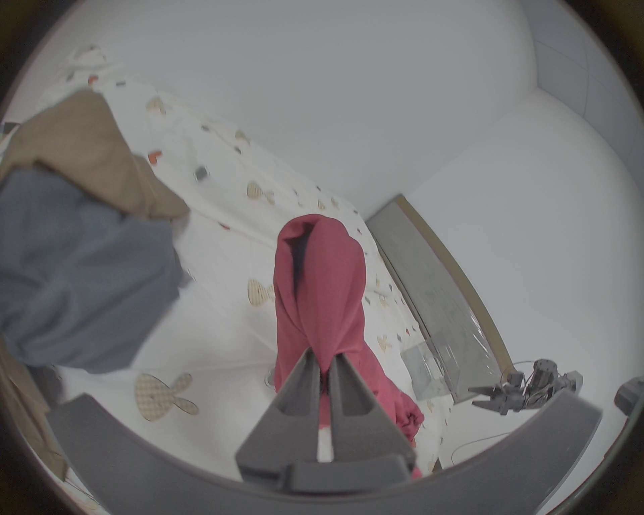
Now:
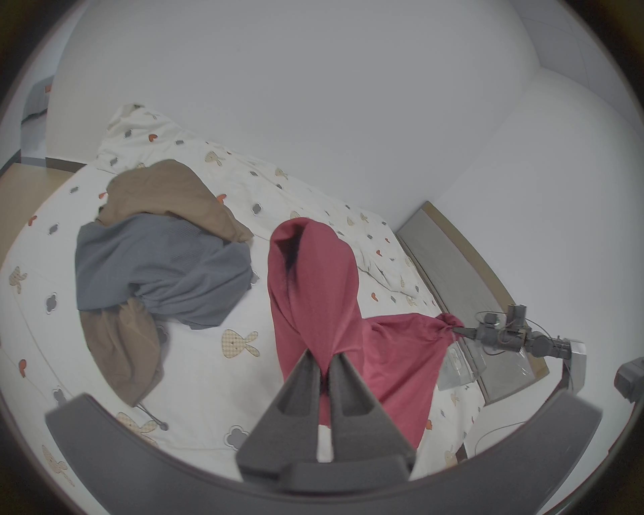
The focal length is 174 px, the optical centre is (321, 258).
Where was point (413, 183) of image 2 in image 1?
[391, 173]
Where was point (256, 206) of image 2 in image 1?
[200, 170]
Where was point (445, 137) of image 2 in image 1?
[431, 130]
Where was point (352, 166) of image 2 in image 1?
[329, 143]
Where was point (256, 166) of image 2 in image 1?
[212, 122]
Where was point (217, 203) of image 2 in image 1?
[122, 149]
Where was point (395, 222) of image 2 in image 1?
[365, 212]
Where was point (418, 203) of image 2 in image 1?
[391, 195]
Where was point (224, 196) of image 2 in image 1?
[159, 154]
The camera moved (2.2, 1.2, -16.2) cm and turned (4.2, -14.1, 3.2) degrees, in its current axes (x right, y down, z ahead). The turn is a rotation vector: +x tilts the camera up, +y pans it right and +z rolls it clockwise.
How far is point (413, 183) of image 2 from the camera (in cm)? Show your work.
Same point in image 1: (391, 173)
Lens distortion: too large to triangulate
Depth by eye ~ 115.9 cm
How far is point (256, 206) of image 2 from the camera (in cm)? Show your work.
Same point in image 1: (200, 170)
Lens distortion: too large to triangulate
Depth by eye ~ 59.1 cm
